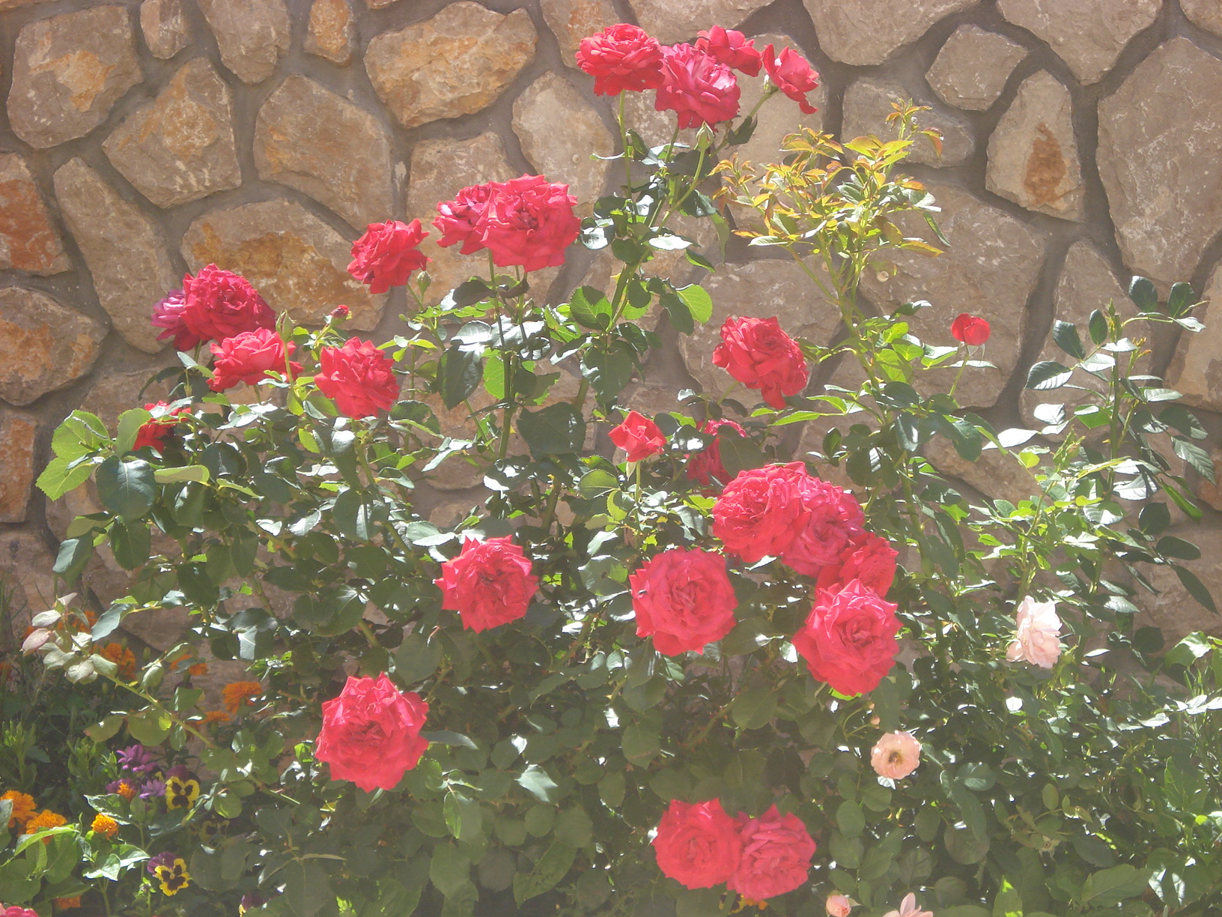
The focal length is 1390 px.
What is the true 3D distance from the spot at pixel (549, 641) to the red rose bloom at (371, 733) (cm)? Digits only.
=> 25.6
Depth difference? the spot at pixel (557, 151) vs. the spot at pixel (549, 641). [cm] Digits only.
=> 42.6
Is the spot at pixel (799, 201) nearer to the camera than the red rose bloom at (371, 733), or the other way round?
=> red rose bloom at (371, 733)
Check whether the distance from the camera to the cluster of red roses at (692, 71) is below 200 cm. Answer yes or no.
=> yes
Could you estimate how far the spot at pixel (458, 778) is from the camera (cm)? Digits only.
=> 100.6
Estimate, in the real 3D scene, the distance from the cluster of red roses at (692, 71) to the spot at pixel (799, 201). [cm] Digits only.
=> 14.6
